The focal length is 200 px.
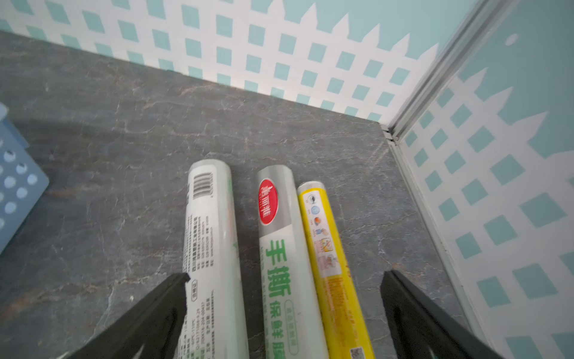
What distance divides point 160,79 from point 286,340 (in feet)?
1.426

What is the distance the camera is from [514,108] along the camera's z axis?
283 mm

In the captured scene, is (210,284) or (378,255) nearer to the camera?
(210,284)

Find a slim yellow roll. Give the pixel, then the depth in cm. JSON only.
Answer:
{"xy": [326, 258], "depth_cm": 20.1}

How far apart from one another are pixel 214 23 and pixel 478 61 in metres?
0.471

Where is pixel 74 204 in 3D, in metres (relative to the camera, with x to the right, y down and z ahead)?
(-0.219, 0.030, 0.211)

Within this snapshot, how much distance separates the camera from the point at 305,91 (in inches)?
18.16

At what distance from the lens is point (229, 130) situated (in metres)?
0.340

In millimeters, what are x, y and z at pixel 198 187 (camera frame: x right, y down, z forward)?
(-88, 13, 211)

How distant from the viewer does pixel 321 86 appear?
45.1 centimetres

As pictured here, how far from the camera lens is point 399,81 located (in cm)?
43.6

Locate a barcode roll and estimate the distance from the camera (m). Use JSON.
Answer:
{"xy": [211, 229], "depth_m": 0.184}

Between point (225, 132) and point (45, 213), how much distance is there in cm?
22.0

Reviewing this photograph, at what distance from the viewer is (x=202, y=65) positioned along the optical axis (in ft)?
1.405

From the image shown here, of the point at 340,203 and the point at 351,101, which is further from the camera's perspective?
the point at 351,101

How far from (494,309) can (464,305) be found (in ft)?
0.152

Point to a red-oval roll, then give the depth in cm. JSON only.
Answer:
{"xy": [277, 248], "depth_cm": 18.8}

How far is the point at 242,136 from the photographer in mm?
338

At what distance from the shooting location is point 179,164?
0.899 ft

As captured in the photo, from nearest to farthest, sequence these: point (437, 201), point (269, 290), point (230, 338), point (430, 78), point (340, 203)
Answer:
point (230, 338), point (269, 290), point (340, 203), point (437, 201), point (430, 78)
